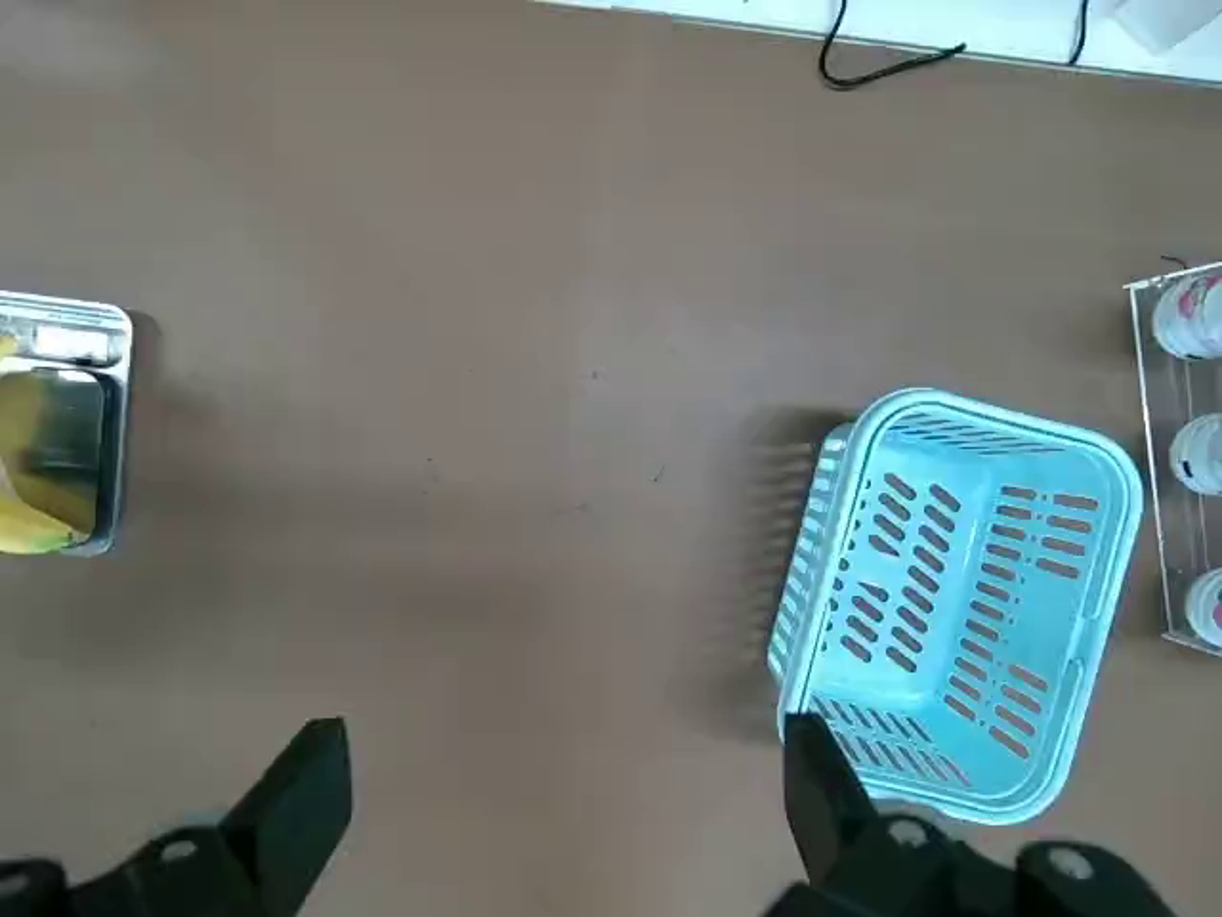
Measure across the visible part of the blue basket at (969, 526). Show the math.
Real size ≈ 26.6 cm
Edge pixels: (897, 797), (1000, 410)
Apparent size = √((1000 - 897)² + (797 - 410)²) = 400 px
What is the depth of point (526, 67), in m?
0.61
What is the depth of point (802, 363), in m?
0.63
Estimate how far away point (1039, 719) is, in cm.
51.6
